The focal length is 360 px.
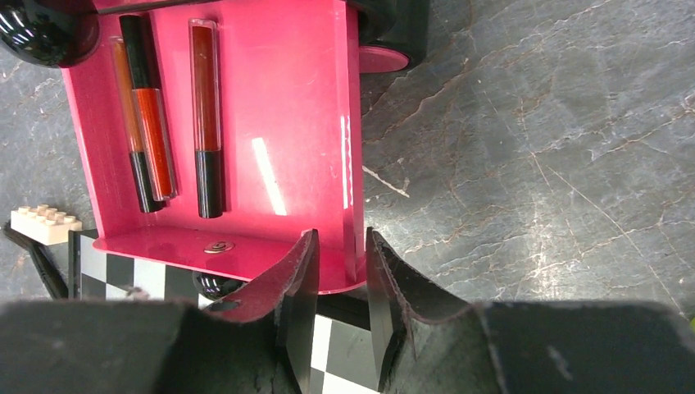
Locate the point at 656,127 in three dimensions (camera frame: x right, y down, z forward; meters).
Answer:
(0.154, -0.035, 0.174)

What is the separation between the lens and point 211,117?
191mm

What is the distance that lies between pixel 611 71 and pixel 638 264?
100 millimetres

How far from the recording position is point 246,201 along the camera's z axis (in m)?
0.199

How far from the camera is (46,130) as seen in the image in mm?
380

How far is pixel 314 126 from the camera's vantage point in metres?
0.170

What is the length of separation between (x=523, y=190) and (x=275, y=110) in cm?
14.3

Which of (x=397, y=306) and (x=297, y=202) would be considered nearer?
(x=397, y=306)

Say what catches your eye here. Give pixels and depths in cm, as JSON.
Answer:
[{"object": "open pink drawer", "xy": [271, 123], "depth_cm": 18.1}]

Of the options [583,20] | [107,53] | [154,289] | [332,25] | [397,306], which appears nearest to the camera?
[397,306]

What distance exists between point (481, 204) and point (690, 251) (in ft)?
0.324

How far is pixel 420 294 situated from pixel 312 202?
0.349 ft

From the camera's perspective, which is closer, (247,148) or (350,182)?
(350,182)

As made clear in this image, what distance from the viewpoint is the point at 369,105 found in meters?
0.231

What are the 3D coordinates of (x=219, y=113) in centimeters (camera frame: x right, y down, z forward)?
(-6.9, -4.6, 19.3)

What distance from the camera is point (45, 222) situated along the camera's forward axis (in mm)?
347

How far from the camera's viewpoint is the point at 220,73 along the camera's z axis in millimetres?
189

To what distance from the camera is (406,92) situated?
0.221 metres
